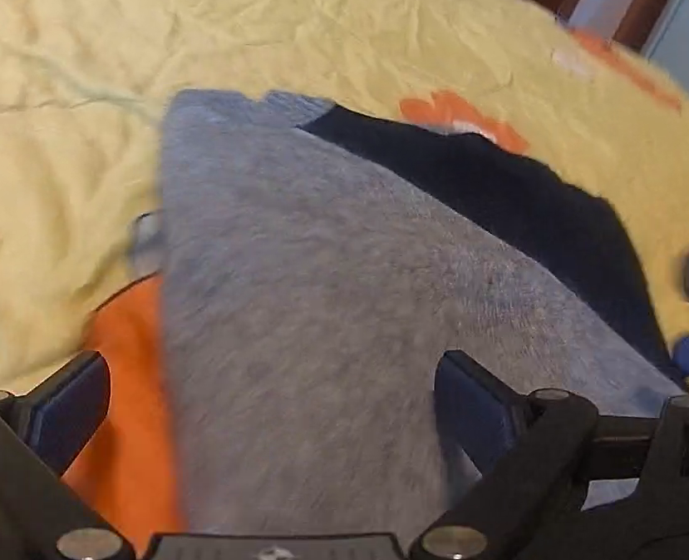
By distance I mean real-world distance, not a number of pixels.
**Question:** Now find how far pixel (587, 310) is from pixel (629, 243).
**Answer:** About 7.4 cm apart.

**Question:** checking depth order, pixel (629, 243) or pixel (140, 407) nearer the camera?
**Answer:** Pixel (140, 407) is closer to the camera.

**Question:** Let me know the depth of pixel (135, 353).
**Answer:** Its depth is about 17.7 cm.

